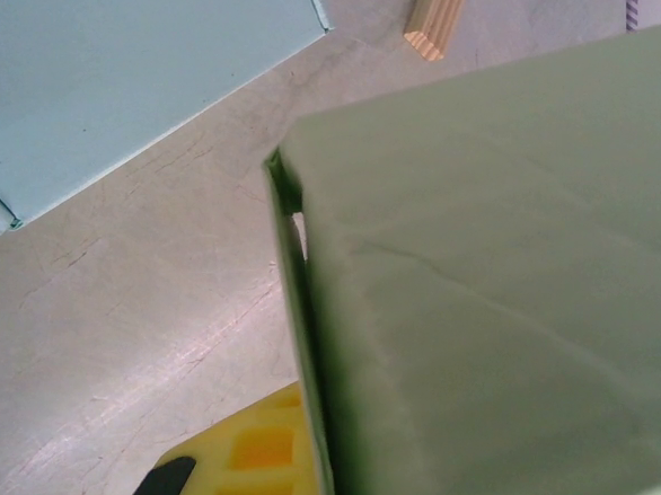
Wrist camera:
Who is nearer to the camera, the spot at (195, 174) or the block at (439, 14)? Between the spot at (195, 174) and the block at (439, 14), the lens is nearest to the spot at (195, 174).
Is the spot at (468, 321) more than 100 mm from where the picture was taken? no
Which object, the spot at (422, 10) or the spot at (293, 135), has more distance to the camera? In terms of distance to the camera, between the spot at (422, 10) and the spot at (293, 135) the larger belongs to the spot at (422, 10).
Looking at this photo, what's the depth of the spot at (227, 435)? Relative to the camera, the spot at (227, 435) sits at a depth of 69 mm.
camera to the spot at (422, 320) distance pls The range from the camera to the spot at (422, 320) is 62 mm.
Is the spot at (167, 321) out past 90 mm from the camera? yes
